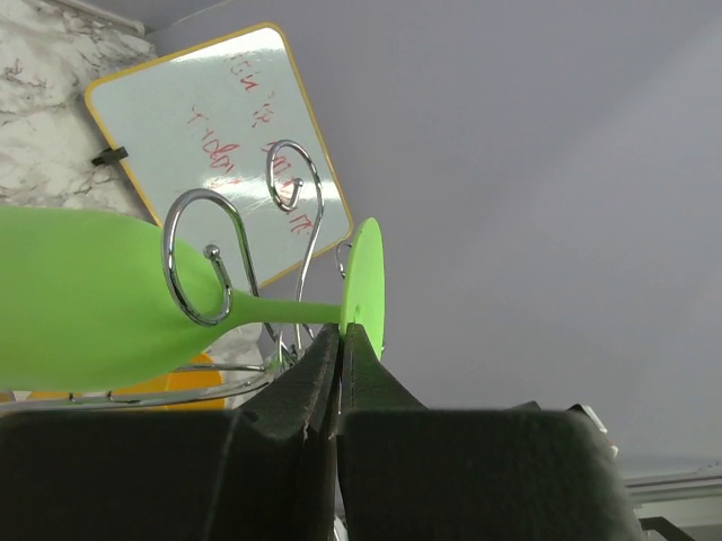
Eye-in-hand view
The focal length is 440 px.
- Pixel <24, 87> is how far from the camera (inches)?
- around 19.0 in
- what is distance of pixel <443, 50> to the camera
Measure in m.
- around 0.696 m
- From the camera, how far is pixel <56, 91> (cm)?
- around 52.3 cm
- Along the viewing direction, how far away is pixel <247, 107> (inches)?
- around 24.8 in
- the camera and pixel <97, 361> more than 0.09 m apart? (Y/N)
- Y
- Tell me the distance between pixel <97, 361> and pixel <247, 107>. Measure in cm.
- around 57.0 cm
